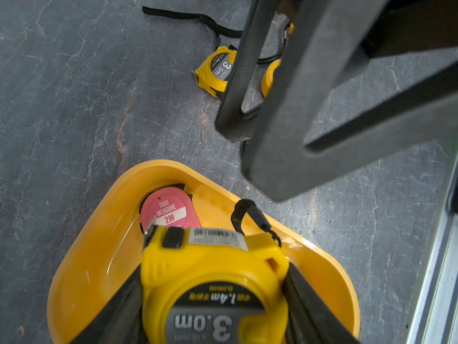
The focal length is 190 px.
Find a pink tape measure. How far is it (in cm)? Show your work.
Location: (168, 204)
Endpoints: (140, 208), (192, 205)
Apparent size = √((192 − 140)² + (208 − 205)²) = 52 px
Physical size ≈ 5.8 cm
Distance from the camera = focal length × physical size ÷ apparent size = 190 × 5.8 ÷ 52 = 21.2 cm
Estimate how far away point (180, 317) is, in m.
0.071
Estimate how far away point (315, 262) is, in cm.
19.7
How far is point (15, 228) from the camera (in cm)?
21.6
